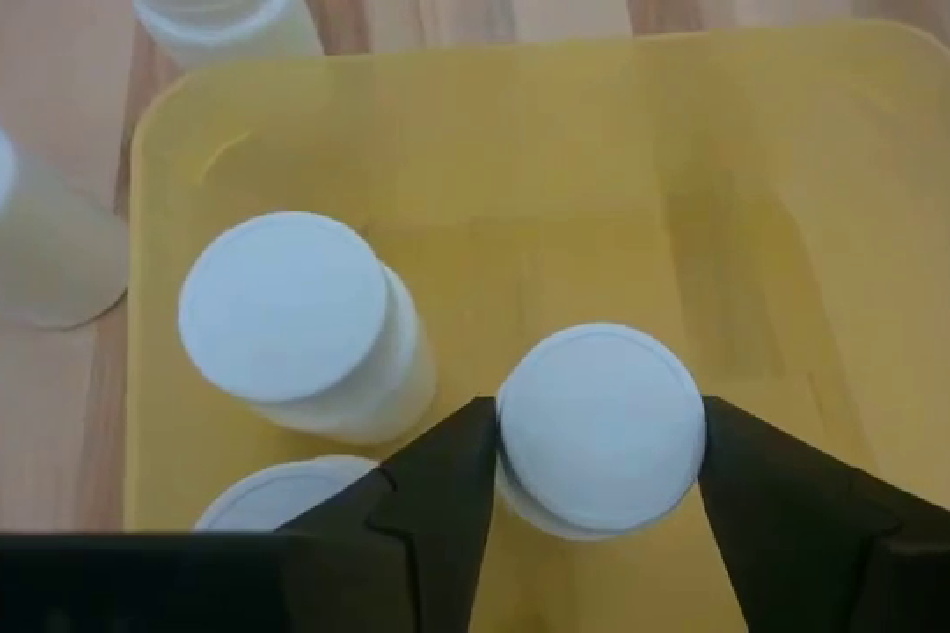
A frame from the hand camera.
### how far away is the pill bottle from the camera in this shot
Roughly 0.097 m.

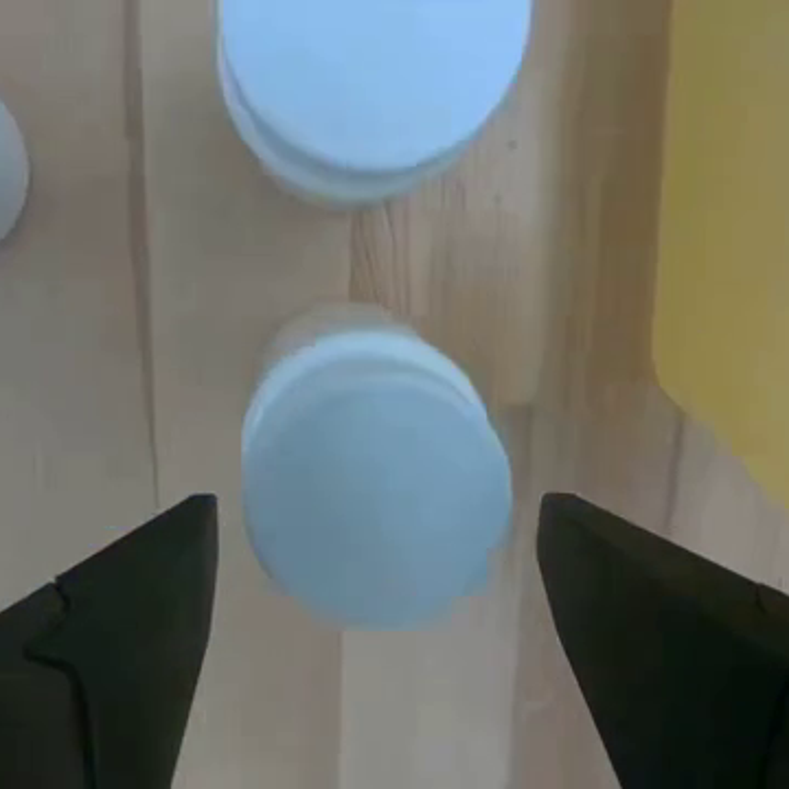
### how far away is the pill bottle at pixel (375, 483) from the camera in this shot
Roughly 0.092 m.

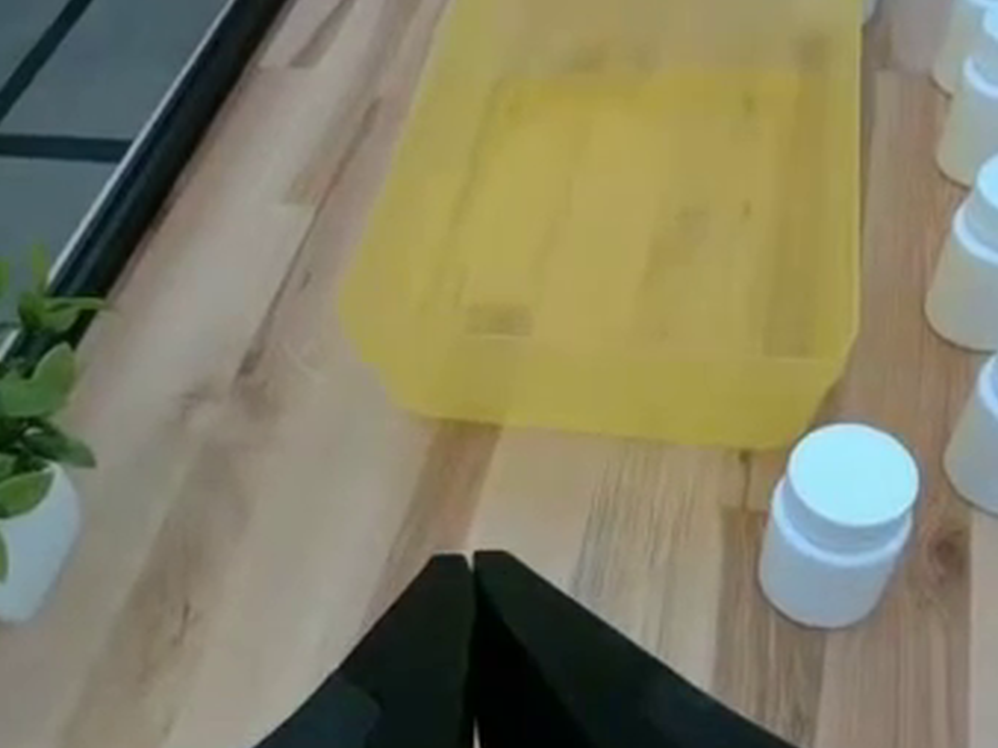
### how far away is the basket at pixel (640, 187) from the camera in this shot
Roughly 0.461 m.

